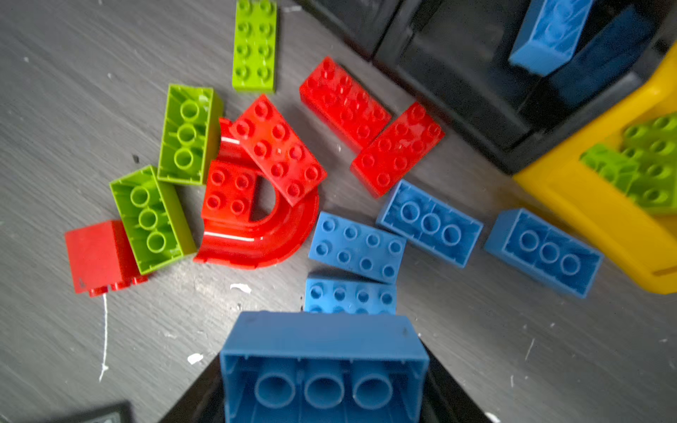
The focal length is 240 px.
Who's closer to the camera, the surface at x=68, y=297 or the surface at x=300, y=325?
The surface at x=300, y=325.
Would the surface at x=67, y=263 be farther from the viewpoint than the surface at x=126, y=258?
Yep.
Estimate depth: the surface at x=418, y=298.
18.4 cm.
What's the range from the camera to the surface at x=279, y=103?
19.0 cm.
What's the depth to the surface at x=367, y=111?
17.2 cm.
